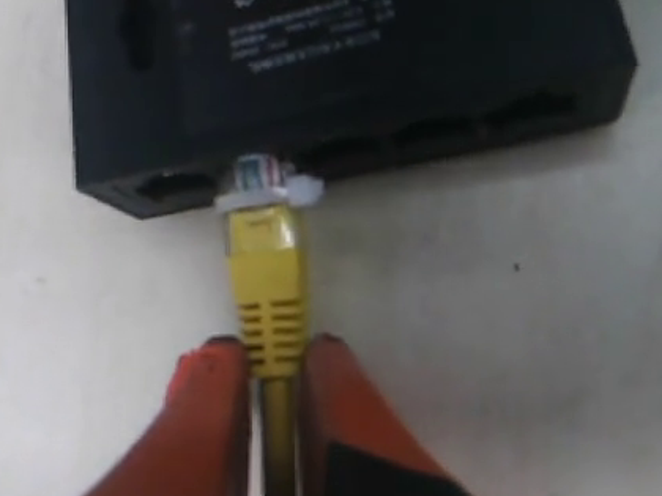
**Question:** The spot at column 295, row 372 is less than 200 mm from camera, true? Answer yes or no.
**Answer:** yes

**Question:** Between the spot at column 620, row 435 and the spot at column 37, row 301, how much farther out is the latter? (Unit: millimeters)
**Answer:** 27 mm

**Question:** Taking the spot at column 424, row 16 as the closer one, how much farther is the spot at column 199, row 284? (Unit: millimeters)
**Answer:** 30 mm

**Question:** How far is the spot at column 445, row 150 from me, looking through this camera? (Unit: millimeters)
**Answer:** 124 mm

**Question:** what depth is the spot at column 85, row 77 at
(Unit: millimeters)
**Answer:** 123 mm

**Question:** Tell me the distance between the spot at column 424, row 16 and the spot at column 620, row 435. (Unit: millimeters)
**Answer:** 67 mm

